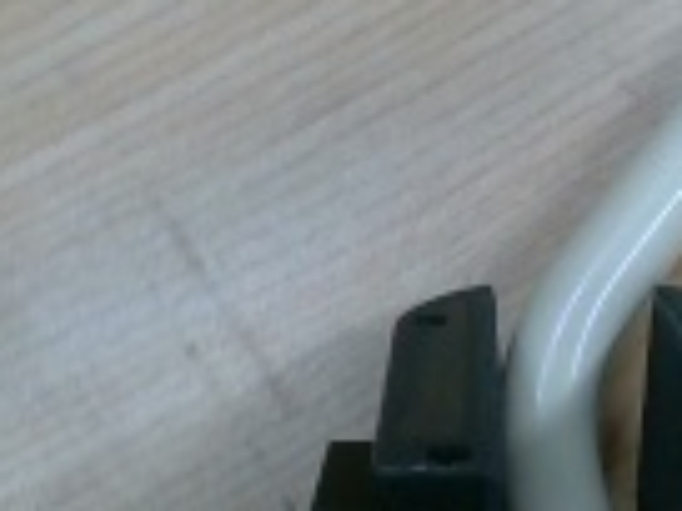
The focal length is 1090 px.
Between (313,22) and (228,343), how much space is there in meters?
0.039

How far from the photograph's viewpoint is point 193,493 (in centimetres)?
11.3

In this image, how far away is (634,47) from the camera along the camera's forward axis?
0.122 m

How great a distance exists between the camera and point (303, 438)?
11.3 centimetres

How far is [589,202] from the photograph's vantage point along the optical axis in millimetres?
115

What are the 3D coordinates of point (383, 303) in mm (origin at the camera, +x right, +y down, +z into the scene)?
(5, 5, 117)

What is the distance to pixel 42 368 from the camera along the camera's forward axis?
0.120 m

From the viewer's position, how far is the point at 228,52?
0.423 feet

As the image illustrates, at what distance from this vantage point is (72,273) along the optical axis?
123 millimetres

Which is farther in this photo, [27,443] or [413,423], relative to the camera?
[27,443]

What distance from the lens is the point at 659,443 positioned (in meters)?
0.086

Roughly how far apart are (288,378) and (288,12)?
0.043m

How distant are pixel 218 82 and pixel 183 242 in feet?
0.063

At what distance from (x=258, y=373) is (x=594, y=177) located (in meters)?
0.042

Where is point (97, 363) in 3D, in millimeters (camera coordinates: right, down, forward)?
(-25, 12, 119)

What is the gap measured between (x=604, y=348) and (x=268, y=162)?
0.047m

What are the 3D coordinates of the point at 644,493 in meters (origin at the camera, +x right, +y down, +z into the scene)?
(0.026, 0.020, 0.089)

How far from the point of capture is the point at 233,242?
121 mm

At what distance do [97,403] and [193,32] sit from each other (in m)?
0.044
